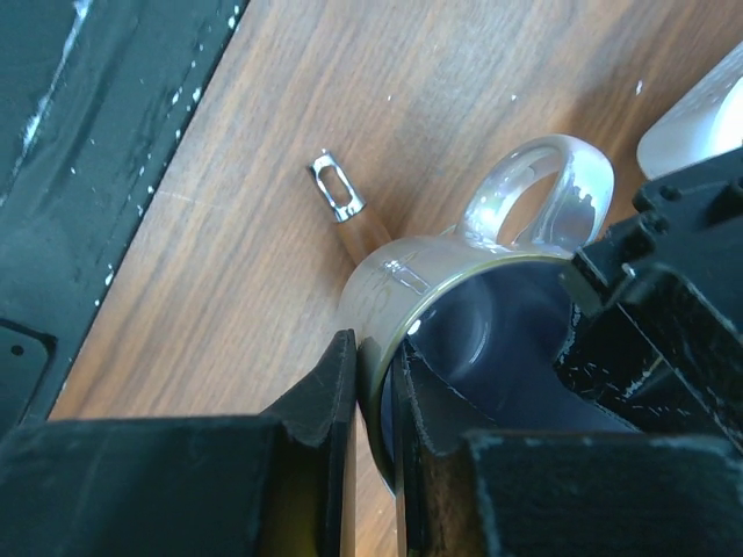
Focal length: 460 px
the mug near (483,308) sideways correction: 1.7 in to the right.
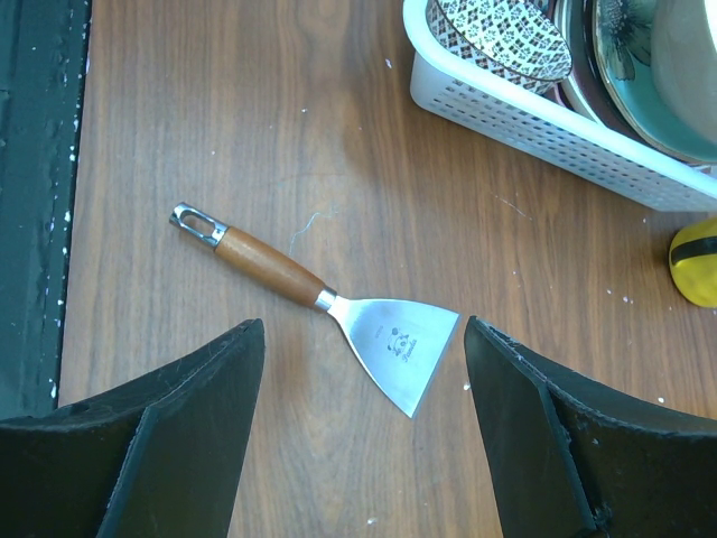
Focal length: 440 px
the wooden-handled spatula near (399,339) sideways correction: 1.0 in to the right.
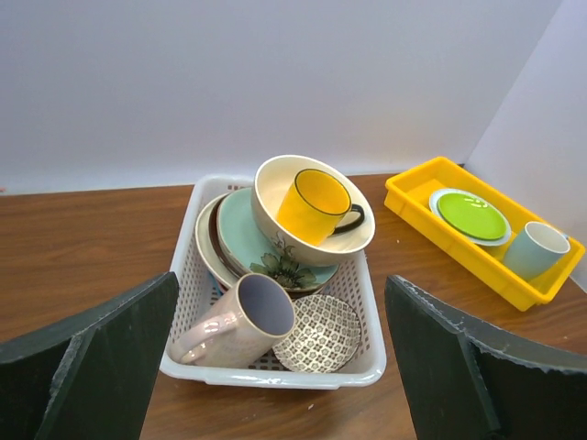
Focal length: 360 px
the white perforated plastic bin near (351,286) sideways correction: 3.3 in to the right.
